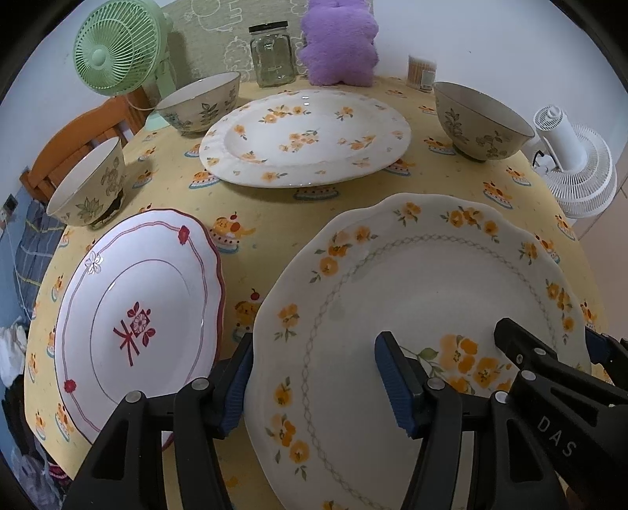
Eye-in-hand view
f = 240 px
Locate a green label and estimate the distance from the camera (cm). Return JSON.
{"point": null, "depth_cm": null}
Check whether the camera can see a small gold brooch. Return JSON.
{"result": false}
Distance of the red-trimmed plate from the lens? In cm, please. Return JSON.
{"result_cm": 14.0}
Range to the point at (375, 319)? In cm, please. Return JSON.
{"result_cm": 12.8}
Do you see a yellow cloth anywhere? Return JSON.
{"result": true}
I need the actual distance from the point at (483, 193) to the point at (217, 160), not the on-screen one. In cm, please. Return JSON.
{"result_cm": 24.7}
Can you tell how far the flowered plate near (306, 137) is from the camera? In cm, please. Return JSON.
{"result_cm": 22.9}
